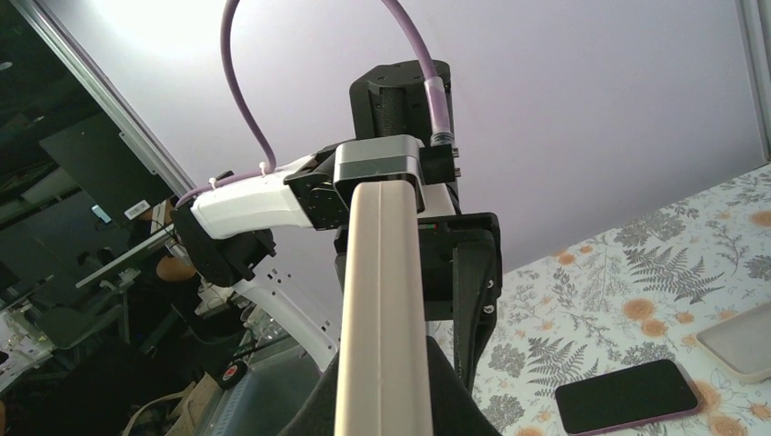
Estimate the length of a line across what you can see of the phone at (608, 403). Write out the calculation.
True size: about 15.1 cm
Endpoints: (560, 415), (691, 383)
Size in the image = sqrt((691 - 560)^2 + (415 - 383)^2) = 135 px
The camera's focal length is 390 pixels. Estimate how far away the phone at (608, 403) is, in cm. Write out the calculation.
Distance from the camera = focal length * true size / size in the image = 390 * 15.1 / 135 = 43.6 cm
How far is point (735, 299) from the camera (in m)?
0.501
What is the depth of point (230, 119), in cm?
74.5
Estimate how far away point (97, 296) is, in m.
3.300
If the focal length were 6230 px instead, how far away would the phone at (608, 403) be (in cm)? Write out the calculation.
Distance from the camera = focal length * true size / size in the image = 6230 * 15.1 / 135 = 696.8 cm
